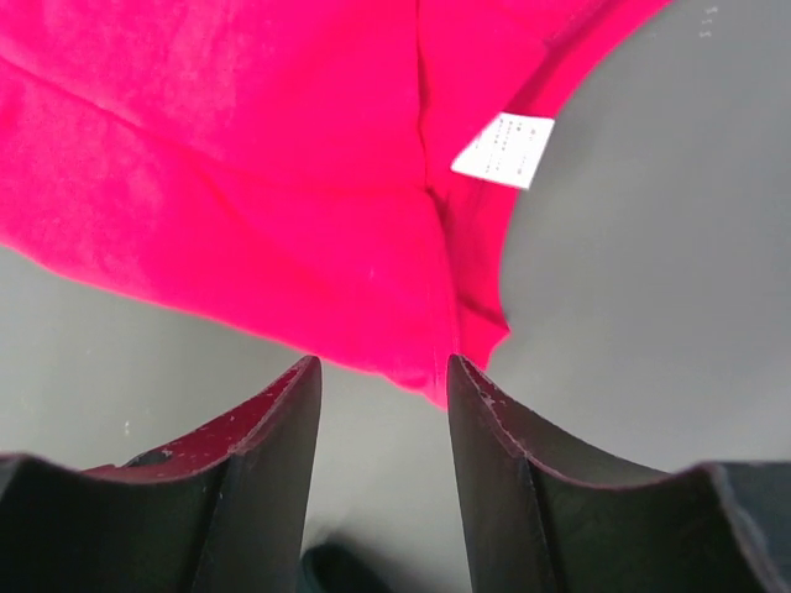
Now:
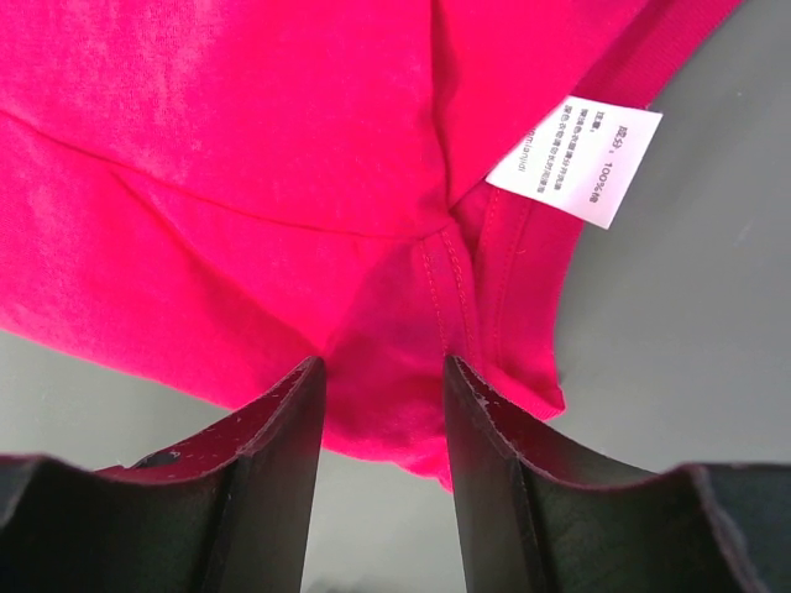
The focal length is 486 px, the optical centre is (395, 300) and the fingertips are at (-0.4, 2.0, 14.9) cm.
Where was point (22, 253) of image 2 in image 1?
[117, 217]
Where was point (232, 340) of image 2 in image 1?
[268, 282]
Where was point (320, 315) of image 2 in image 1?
[335, 260]
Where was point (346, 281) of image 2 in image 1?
[356, 236]
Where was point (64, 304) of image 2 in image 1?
[143, 255]
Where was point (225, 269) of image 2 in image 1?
[265, 230]
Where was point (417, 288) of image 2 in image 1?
[405, 242]
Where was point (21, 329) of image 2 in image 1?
[105, 274]
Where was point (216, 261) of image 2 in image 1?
[259, 224]
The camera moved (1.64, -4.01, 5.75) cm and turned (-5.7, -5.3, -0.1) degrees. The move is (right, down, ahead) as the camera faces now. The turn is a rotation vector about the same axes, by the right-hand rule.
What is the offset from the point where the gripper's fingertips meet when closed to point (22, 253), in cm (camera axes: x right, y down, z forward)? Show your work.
Match in image 1: (117, 217)
Lens distortion: small
Corrected for the turn = (117, 217) rotated by (5.7, 5.3, 0.1) degrees = (169, 171)
Disparity in x = 169 − 22 = 147 px
Pixels from centre = 169 − 395 = -226 px
Depth = (focal length × move right − pixels from centre × move ahead) ÷ disparity = (486 × 1.64 − (-226) × 5.75) ÷ 147 = (797.04 − (-1299.5)) ÷ 147 = 2096.54 ÷ 147 = 14.3 cm
Right of the camera = (x − centre x) × depth ÷ focal length = (22 − 395) × 14.3 ÷ 486 = -11.0 cm
Down from the camera = (y − centre y) × depth ÷ focal length = (253 − 300) × 14.3 ÷ 486 = -1.4 cm
Offset = (right, down, depth) − fingertips = (-11.0, -1.4, 14.3) − (-0.4, 2.0, 14.9) = (-10.6, -3.4, -0.6) cm
If I closed now, would that point be between the fingertips? no
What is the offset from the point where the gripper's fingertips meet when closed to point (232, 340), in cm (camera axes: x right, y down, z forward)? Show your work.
Match in image 1: (268, 282)
Lens distortion: small
Corrected for the turn = (268, 282) rotated by (5.7, 5.3, 0.1) degrees = (314, 234)
Disparity in y = 234 − 340 = -106 px
Pixels from centre = 234 − 300 = -66 px
Depth = (focal length × move down − pixels from centre × move ahead) ÷ disparity = (486 × (-4.01) − (-66) × 5.75) ÷ (-106) = (-1948.86 − (-379.5)) ÷ (-106) = -1569.36 ÷ (-106) = 14.8 cm
Right of the camera = (x − centre x) × depth ÷ focal length = (232 − 395) × 14.8 ÷ 486 = -5.0 cm
Down from the camera = (y − centre y) × depth ÷ focal length = (340 − 300) × 14.8 ÷ 486 = 1.2 cm
Offset = (right, down, depth) − fingertips = (-5.0, 1.2, 14.8) − (-0.4, 2.0, 14.9) = (-4.6, -0.8, -0.1) cm
If I closed now, would that point be between the fingertips? maybe
